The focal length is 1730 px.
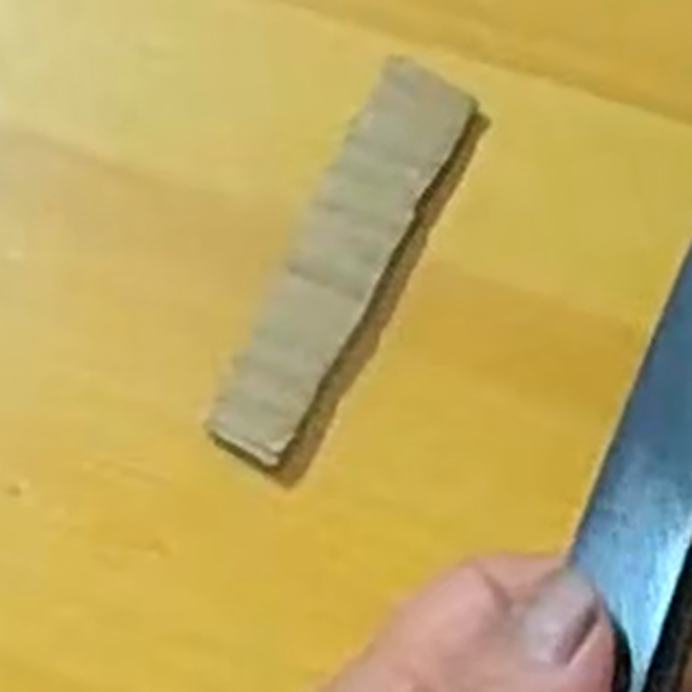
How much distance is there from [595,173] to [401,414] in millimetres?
65

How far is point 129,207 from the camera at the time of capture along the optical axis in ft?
1.143

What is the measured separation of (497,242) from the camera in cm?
34.6

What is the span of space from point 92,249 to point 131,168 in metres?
0.019

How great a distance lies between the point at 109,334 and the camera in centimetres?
34.1

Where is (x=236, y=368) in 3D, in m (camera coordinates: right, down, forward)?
(-0.021, 0.004, 0.336)

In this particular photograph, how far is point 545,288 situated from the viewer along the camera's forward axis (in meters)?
0.343

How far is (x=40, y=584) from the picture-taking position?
32.7 cm

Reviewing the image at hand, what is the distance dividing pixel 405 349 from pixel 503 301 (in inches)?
0.86

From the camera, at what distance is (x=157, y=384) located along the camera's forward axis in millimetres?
338

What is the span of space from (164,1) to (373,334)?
3.46 inches

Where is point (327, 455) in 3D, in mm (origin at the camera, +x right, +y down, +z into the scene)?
(-4, 21, 333)

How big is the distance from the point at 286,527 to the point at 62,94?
0.102 meters

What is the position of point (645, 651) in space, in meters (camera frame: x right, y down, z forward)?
(0.047, 0.048, 0.274)

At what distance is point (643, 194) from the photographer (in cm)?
35.1

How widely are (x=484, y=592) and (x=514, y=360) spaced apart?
5.8cm

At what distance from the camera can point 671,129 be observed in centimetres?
35.8

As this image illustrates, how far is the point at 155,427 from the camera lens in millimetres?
336
